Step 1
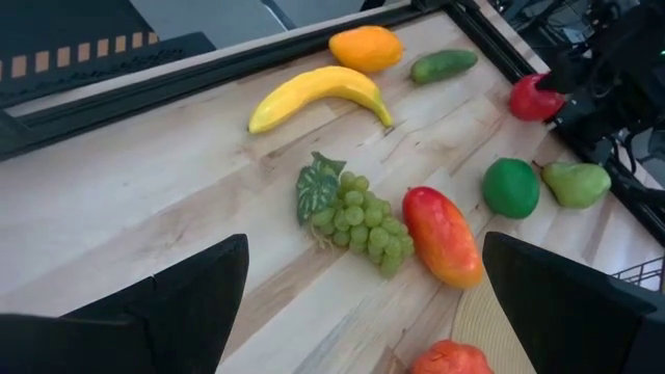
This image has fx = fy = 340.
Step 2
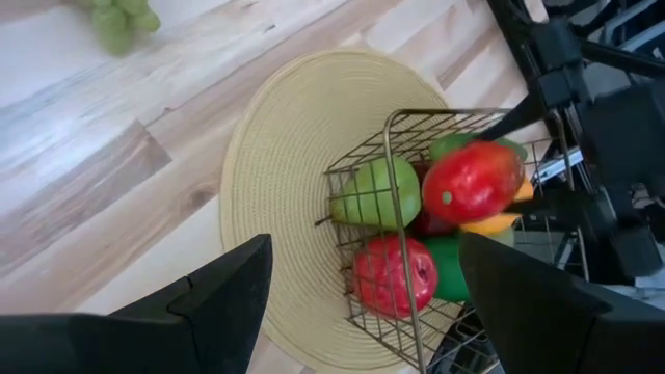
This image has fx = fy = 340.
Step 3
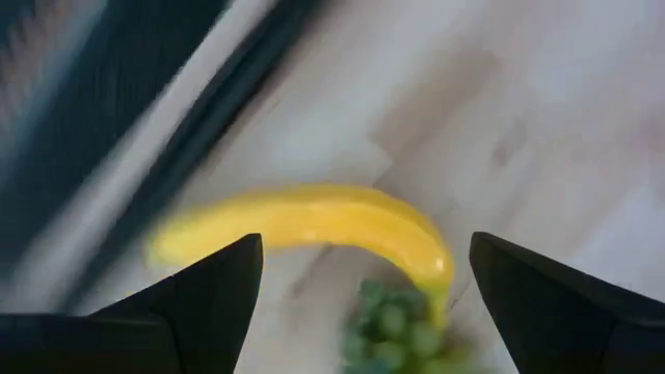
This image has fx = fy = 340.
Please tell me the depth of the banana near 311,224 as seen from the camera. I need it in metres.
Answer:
0.190 m
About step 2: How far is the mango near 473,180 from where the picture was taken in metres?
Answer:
0.236 m
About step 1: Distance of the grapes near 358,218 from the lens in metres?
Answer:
0.316 m
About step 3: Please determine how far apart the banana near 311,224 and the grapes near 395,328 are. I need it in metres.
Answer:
0.079 m
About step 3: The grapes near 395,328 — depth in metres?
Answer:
0.198 m
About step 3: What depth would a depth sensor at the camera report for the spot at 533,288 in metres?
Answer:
0.077 m
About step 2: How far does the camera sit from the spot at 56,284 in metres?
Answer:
0.228 m
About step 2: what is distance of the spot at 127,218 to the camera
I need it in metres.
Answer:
0.254 m
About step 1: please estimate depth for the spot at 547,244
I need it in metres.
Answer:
0.485 m
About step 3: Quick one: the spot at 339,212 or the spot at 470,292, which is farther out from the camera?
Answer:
the spot at 470,292
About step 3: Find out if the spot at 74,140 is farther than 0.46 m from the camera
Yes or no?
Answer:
no
